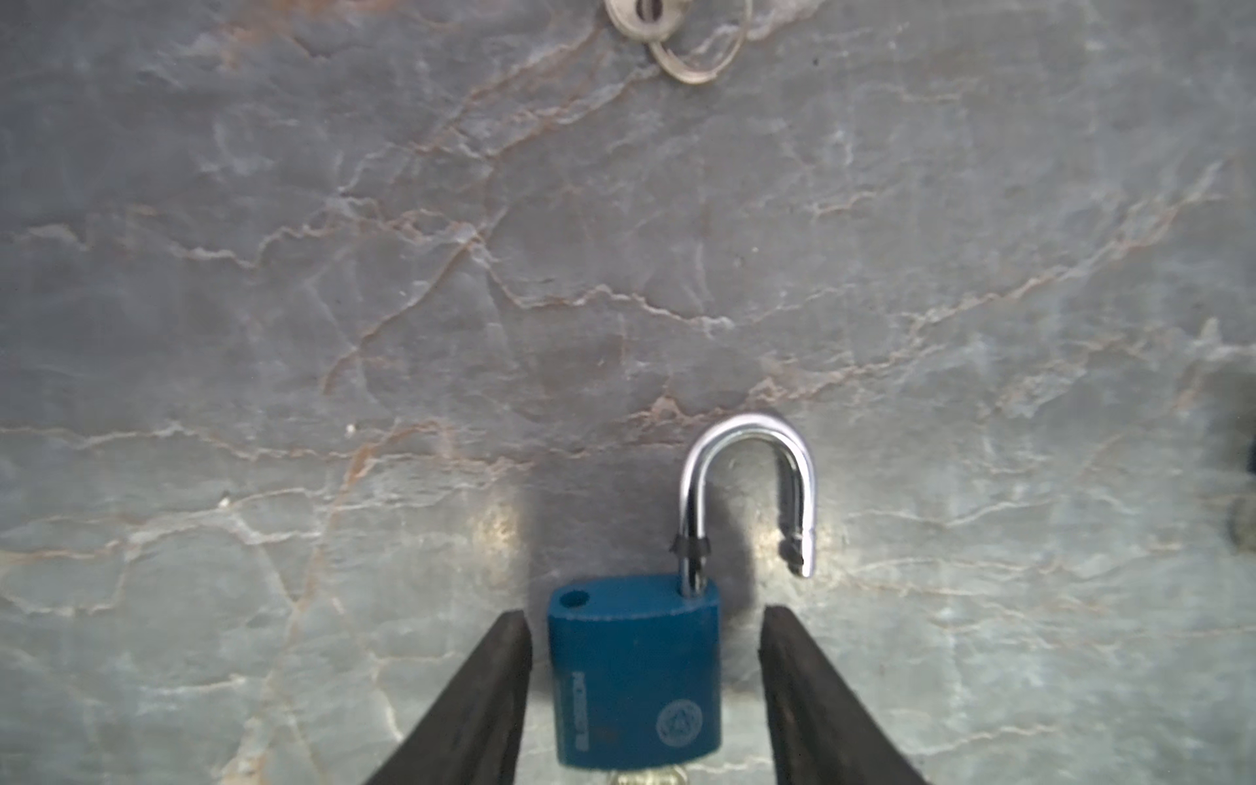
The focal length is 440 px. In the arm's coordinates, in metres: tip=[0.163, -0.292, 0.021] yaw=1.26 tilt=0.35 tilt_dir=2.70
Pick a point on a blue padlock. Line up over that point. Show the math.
Blue padlock: pixel (634, 630)
Where the gripper would land: (632, 641)
Gap right in the picture ≈ -0.001 m
Gap up in the picture ≈ 0.005 m
Picture right, in the arm's axes = (cos(yaw), sin(yaw)) = (cos(1.26), sin(1.26)) = (0.306, 0.952)
Picture up, in the arm's axes = (-sin(yaw), cos(yaw)) = (-0.952, 0.306)
Move = gap right * picture right + gap up * picture up = -0.001 * (0.306, 0.952) + 0.005 * (-0.952, 0.306) = (-0.005, 0.001) m
Goal = tip + move = (0.163, -0.292) + (-0.005, 0.001) = (0.158, -0.291) m
Length of the move = sqrt((-0.005)^2 + 0.001^2) = 0.005 m
Lined up before moving (within 0.02 m)? 0.005 < 0.02, so yes
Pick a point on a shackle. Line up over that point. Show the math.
Shackle: pixel (748, 426)
Where the gripper would land: (632, 641)
Gap right in the picture ≈ 0.026 m
Gap up in the picture ≈ 0.042 m
Picture right, in the arm's axes = (cos(yaw), sin(yaw)) = (cos(1.26), sin(1.26)) = (0.306, 0.952)
Picture up, in the arm's axes = (-sin(yaw), cos(yaw)) = (-0.952, 0.306)
Move = gap right * picture right + gap up * picture up = 0.026 * (0.306, 0.952) + 0.042 * (-0.952, 0.306) = (-0.032, 0.038) m
Goal = tip + move = (0.163, -0.292) + (-0.032, 0.038) = (0.131, -0.254) m
Length of the move = sqrt((-0.032)^2 + 0.038^2) = 0.050 m
Lined up before moving (within 0.02 m)? 0.050 >= 0.02, so no
